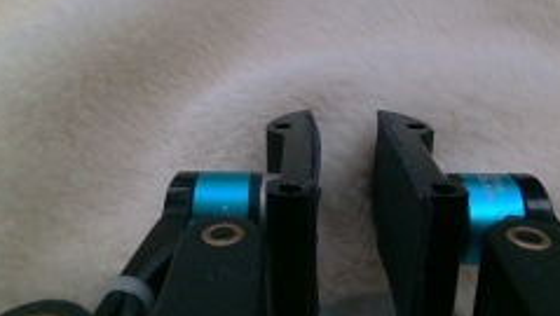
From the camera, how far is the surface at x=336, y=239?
3.9 inches
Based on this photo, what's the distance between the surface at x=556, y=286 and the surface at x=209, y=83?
3.5 inches
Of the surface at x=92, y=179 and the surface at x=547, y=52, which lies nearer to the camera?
the surface at x=92, y=179
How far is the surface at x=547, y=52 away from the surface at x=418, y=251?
3.3 inches
